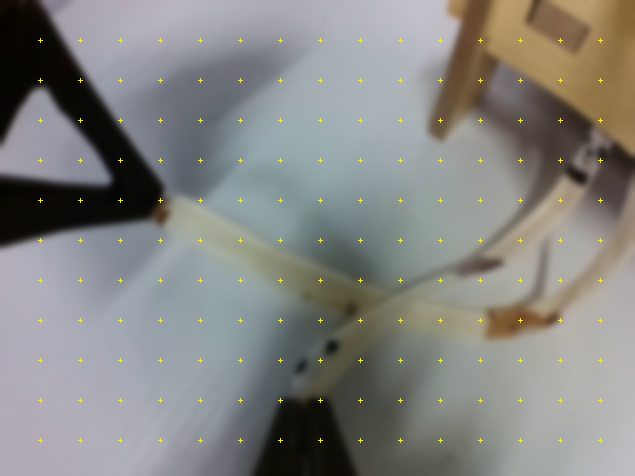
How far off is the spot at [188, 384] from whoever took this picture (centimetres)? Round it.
10 cm.
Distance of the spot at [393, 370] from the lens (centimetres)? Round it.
11 cm.
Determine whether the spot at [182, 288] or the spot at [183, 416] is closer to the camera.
The spot at [183, 416].
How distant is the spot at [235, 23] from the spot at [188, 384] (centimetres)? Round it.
23 cm.
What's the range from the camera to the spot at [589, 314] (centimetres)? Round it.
11 cm.
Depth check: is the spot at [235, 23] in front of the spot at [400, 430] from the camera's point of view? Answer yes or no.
No.
